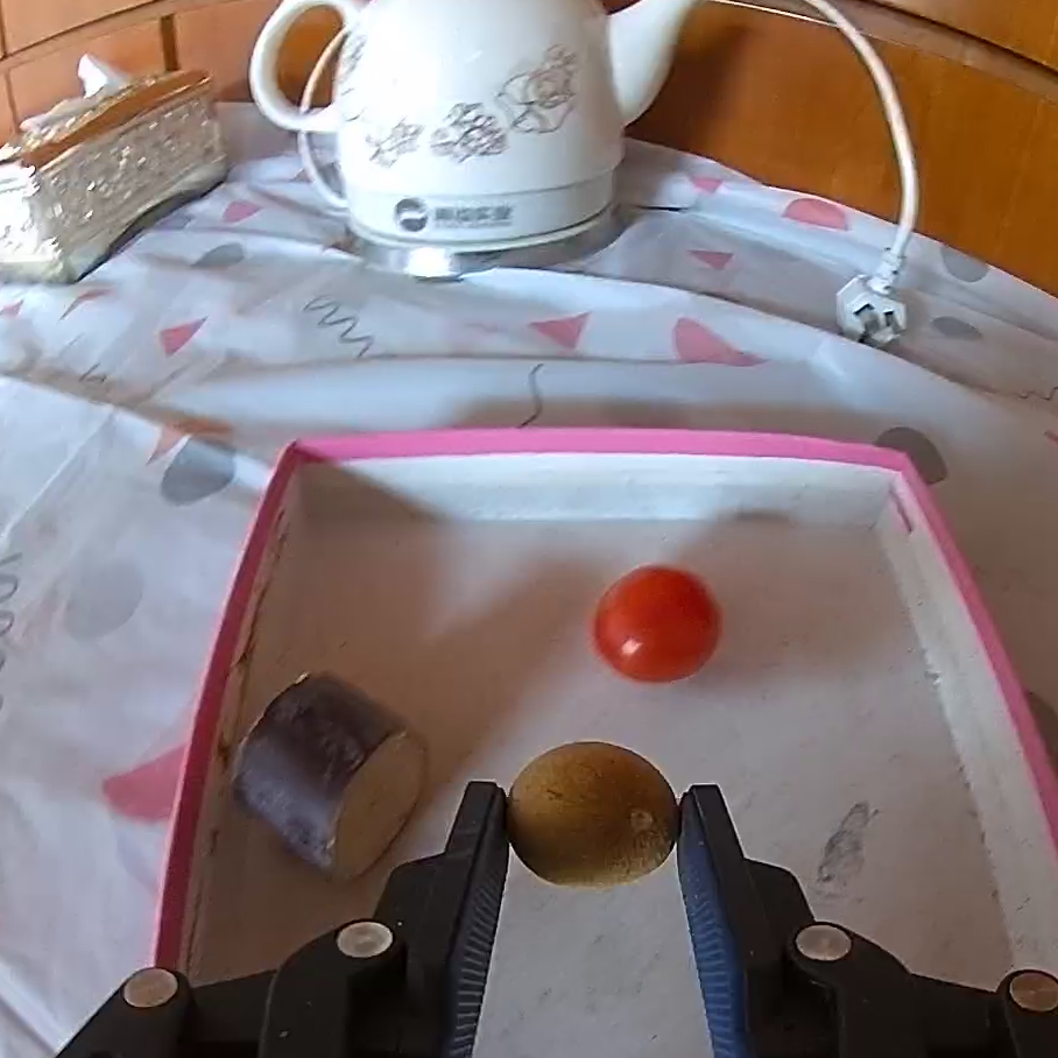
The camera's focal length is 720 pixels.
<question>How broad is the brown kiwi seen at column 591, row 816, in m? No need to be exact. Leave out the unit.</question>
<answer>0.03</answer>
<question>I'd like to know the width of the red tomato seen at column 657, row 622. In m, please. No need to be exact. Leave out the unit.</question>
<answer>0.03</answer>
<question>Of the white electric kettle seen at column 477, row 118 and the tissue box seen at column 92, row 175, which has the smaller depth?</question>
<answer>white electric kettle</answer>
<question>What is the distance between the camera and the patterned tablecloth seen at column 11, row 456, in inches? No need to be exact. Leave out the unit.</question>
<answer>9</answer>
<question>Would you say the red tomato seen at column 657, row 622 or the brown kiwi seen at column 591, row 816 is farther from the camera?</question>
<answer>red tomato</answer>
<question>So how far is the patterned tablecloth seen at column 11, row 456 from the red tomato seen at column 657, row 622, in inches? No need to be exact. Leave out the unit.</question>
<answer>11</answer>
